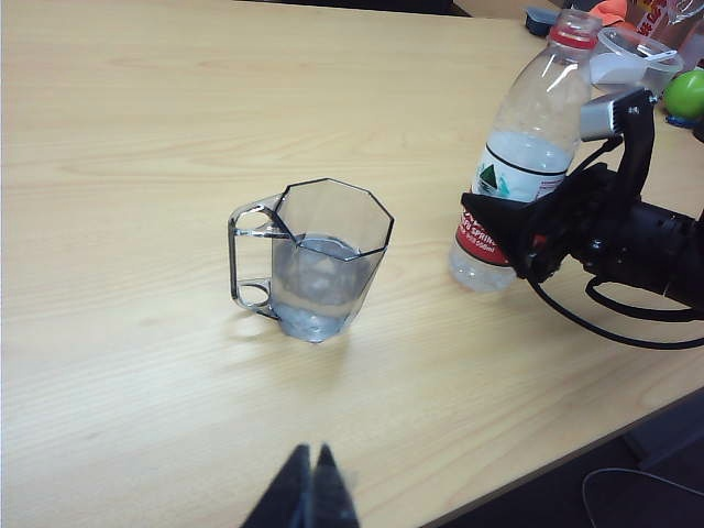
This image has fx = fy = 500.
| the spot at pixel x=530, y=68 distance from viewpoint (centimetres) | 35.9 |
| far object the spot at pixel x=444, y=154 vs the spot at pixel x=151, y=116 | spot at pixel x=444, y=154 |
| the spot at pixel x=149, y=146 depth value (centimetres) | 49.9 |
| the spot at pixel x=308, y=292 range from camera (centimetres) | 33.2 |
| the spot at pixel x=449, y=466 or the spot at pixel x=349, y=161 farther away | spot at pixel x=349, y=161 |
